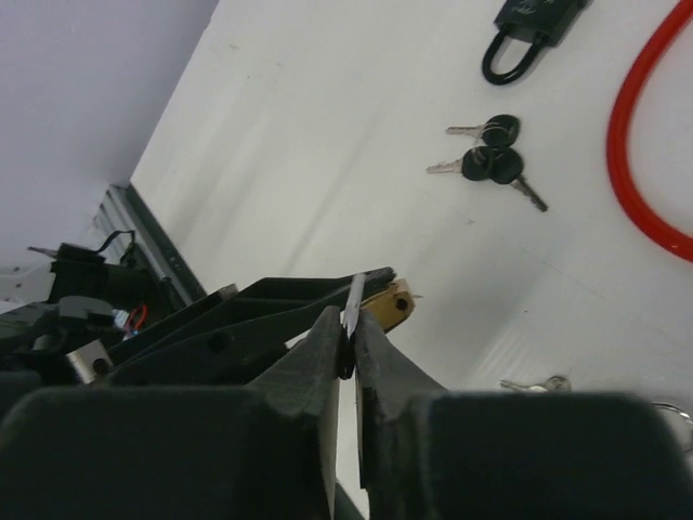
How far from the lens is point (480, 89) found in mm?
349

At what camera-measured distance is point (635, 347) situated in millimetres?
246

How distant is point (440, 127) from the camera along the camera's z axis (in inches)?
14.39

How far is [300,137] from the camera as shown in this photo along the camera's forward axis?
18.95 inches

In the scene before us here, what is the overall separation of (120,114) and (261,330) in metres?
0.76

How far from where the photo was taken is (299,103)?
0.50 m

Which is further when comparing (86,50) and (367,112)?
(86,50)

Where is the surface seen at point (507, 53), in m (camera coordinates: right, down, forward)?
(0.127, -0.171, 0.339)

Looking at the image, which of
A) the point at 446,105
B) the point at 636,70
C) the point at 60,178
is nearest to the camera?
the point at 636,70

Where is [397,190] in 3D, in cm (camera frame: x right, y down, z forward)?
(4.2, -6.7, 37.9)

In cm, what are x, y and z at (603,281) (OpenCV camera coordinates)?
(15.9, 1.0, 26.4)

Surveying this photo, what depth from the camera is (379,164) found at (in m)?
0.40

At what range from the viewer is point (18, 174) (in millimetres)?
712

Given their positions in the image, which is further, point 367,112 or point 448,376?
point 367,112

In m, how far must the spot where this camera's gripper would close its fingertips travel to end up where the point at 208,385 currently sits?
0.06

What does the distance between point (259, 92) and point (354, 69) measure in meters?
0.16

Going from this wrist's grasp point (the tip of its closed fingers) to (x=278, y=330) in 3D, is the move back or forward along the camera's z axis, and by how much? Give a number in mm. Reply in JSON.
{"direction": "forward", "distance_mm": 25}

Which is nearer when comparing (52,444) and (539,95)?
(52,444)

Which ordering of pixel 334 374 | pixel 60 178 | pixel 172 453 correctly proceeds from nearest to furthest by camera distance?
pixel 172 453 → pixel 334 374 → pixel 60 178

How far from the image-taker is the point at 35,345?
239 mm

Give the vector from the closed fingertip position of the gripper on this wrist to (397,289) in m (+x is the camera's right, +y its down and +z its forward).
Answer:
(0.020, -0.008, 0.028)

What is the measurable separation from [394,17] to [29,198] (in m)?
0.70

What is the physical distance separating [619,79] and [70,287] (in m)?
0.59

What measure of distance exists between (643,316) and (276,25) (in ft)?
1.79

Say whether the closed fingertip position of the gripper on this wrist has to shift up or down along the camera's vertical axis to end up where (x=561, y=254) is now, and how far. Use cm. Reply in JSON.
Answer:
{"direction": "up", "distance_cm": 2.6}

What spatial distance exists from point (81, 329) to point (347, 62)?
0.37m

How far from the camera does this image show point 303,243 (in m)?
0.44
